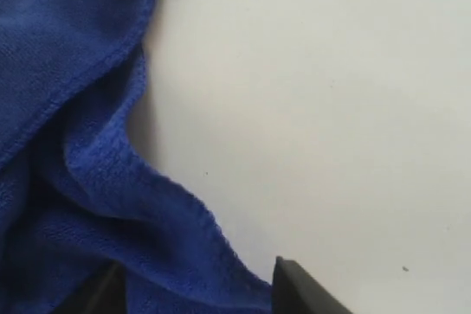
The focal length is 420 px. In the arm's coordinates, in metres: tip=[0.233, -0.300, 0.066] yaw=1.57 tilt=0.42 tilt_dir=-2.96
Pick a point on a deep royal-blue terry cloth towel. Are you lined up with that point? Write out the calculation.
Deep royal-blue terry cloth towel: pixel (36, 191)
Where the gripper would land: (203, 275)
Error right in the image: about -0.062 m
Error up in the image: about 0.029 m
Image right, in the arm's axes = (cos(yaw), sin(yaw)) = (cos(1.57), sin(1.57)) = (0.001, 1.000)
Image up, in the arm's axes = (-sin(yaw), cos(yaw)) = (-1.000, 0.001)
Move = error right * image right + error up * image up = -0.062 * (0.001, 1.000) + 0.029 * (-1.000, 0.001) = (-0.029, -0.062) m
Goal = tip + move = (0.233, -0.300) + (-0.029, -0.062) = (0.204, -0.362) m
Length of the move = sqrt((-0.029)^2 + (-0.062)^2) = 0.068 m
Lined up (within 0.02 m)? 0.068 >= 0.02, so no
